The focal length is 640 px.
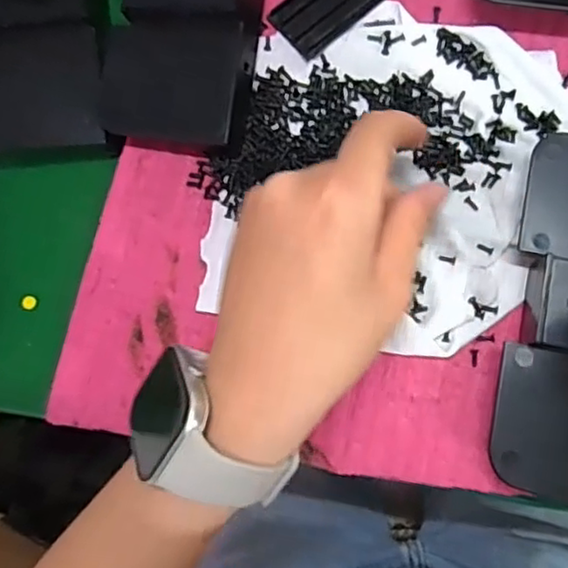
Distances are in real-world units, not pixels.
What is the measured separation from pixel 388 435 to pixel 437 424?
0.023 m

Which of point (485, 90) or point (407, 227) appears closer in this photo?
point (407, 227)

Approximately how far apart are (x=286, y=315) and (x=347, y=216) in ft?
0.132

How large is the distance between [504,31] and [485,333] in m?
0.154

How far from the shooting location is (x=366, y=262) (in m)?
0.224

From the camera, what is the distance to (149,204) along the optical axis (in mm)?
330

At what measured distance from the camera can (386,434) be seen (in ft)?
0.971

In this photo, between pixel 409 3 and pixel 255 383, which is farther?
pixel 409 3

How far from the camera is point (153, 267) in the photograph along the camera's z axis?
324mm

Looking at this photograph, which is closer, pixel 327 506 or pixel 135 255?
pixel 135 255

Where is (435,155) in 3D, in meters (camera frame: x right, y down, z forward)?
(0.076, -0.064, 0.303)

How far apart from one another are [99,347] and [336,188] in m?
0.161

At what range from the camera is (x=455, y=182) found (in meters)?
0.301

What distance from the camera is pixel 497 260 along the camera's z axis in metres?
0.292

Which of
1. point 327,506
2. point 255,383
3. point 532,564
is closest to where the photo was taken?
point 255,383

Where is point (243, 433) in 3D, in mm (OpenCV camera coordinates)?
(-12, 52, 237)

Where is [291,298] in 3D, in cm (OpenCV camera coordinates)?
(0.4, 0.4, 22.4)

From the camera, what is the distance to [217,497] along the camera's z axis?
24.4 centimetres

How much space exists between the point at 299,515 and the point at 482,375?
29.1 cm

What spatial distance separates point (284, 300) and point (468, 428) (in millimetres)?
122

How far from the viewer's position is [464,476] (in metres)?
0.286

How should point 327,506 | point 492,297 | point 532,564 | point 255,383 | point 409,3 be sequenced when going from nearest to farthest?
point 255,383, point 492,297, point 409,3, point 532,564, point 327,506

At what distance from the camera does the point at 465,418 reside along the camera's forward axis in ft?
0.954
